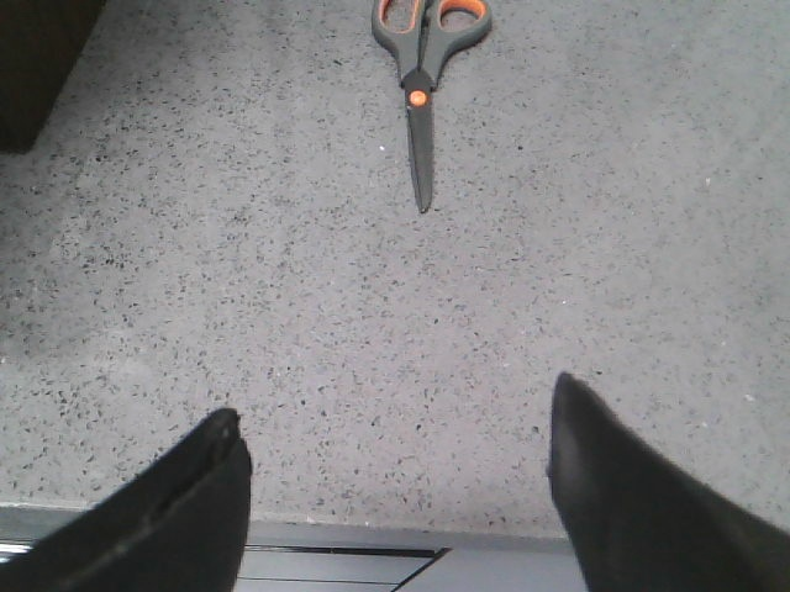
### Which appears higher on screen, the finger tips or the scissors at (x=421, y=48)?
The scissors at (x=421, y=48) is higher in the 2D image.

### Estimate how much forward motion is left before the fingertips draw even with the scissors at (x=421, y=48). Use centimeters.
Moving straight along its axis, the tool tip reaches the level of the scissors at (x=421, y=48) after 32.4 centimeters.

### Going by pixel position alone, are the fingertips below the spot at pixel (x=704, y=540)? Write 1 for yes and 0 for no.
0.

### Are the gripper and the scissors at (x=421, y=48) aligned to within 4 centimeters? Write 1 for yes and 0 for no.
0

